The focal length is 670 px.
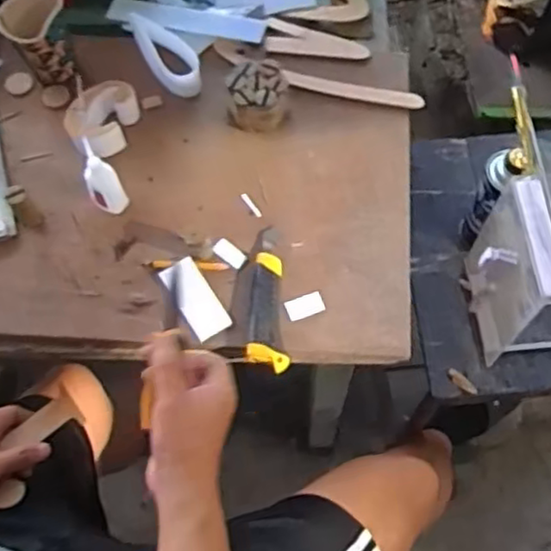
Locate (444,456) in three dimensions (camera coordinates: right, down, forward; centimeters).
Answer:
(26.4, 28.3, 103.7)

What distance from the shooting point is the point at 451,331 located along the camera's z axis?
91.3 centimetres

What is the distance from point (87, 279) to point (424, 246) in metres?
0.477

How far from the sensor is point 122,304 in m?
0.743

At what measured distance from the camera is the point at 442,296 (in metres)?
0.939

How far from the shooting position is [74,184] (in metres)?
0.795

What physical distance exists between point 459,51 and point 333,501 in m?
1.348

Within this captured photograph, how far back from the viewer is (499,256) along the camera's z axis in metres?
0.754

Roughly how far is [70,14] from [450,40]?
44.49 inches

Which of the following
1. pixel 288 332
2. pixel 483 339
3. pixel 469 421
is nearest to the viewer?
pixel 288 332

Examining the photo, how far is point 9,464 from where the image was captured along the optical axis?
669 mm

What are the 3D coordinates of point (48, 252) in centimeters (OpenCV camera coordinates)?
(-25.4, -2.6, 77.2)

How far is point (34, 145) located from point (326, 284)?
1.284ft

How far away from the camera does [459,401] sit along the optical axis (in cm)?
89.3

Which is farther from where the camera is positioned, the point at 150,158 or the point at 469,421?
the point at 469,421

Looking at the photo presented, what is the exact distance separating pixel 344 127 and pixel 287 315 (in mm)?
259

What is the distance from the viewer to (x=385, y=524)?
68.4 cm

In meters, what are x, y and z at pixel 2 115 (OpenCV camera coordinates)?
(-0.336, -0.197, 0.853)

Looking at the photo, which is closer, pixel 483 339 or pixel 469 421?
pixel 483 339

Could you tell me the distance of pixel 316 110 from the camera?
2.763 ft

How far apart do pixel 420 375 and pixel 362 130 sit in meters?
0.720

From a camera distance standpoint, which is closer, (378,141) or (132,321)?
(132,321)

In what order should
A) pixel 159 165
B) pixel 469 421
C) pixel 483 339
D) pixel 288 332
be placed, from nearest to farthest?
1. pixel 288 332
2. pixel 159 165
3. pixel 483 339
4. pixel 469 421
